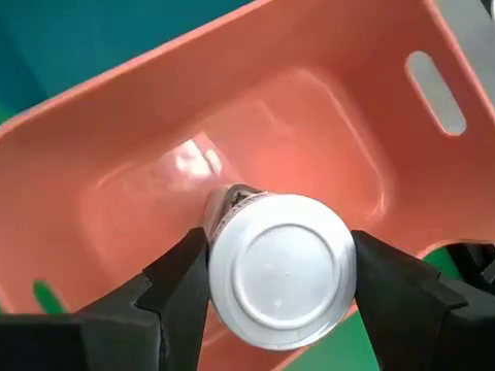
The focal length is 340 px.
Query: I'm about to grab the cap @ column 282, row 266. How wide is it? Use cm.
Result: Around 4.1 centimeters.
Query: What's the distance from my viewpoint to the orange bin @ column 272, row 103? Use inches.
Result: Around 8.3 inches.
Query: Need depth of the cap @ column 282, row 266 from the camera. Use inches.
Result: Around 3.6 inches.
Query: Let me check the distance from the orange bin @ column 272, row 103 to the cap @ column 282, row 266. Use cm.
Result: Around 14.0 centimeters.
